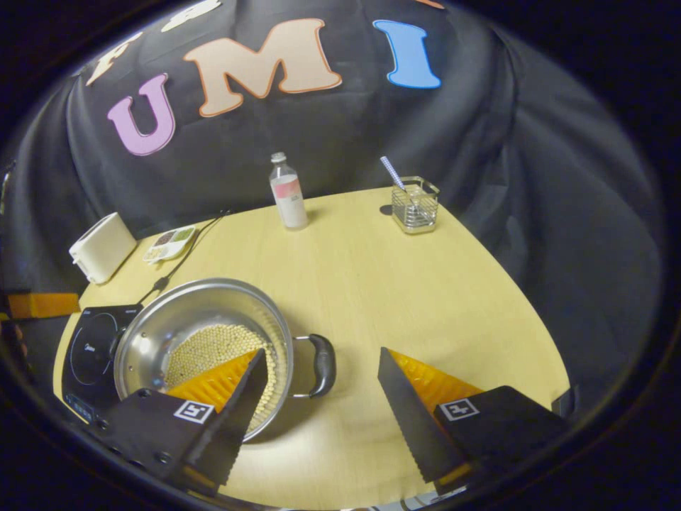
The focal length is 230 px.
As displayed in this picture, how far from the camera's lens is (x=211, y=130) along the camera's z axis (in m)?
0.466

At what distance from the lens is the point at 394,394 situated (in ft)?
0.349

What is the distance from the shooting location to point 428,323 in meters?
0.291

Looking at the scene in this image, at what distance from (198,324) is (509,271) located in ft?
3.378

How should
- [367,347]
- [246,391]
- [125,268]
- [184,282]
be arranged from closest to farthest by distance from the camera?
[246,391]
[367,347]
[184,282]
[125,268]

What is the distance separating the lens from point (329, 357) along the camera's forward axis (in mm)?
192

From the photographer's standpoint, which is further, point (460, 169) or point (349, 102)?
point (460, 169)

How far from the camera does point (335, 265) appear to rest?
41.7 cm

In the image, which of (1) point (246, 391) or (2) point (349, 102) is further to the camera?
(2) point (349, 102)

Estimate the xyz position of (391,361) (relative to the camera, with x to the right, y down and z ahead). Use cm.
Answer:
(3.3, 7.4, 12.6)

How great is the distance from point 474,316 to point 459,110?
60.1cm

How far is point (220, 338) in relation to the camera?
11.49 inches

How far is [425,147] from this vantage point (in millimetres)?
565

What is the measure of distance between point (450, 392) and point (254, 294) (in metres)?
0.247

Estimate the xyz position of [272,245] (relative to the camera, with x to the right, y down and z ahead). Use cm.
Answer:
(-15.1, -2.7, 49.3)

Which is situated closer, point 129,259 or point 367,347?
point 367,347

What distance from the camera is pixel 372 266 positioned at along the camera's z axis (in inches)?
15.78

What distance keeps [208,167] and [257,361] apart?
0.658 metres

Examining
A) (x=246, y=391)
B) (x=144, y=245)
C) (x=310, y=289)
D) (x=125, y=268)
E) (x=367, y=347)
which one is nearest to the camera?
(x=246, y=391)

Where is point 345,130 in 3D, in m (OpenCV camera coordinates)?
(0.021, -0.377, 0.530)

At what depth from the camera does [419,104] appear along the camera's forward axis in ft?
1.537

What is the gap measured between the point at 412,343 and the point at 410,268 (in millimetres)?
155

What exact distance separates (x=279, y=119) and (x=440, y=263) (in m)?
0.543
